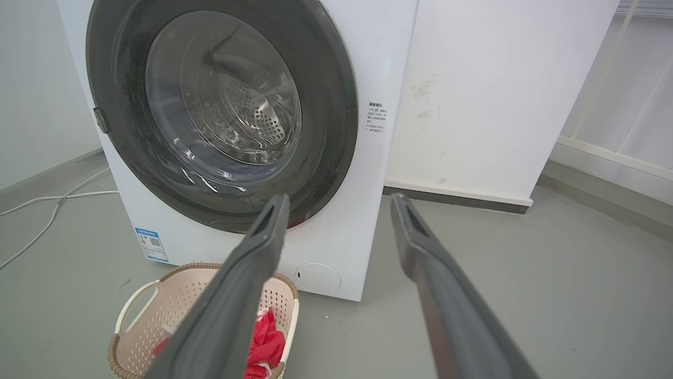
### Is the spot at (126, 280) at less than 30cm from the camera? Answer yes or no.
no

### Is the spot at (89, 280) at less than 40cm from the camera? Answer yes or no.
no

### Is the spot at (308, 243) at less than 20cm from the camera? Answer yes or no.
no

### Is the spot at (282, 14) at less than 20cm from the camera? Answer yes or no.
no

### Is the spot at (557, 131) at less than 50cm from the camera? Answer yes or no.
no

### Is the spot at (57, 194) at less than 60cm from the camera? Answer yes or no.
no

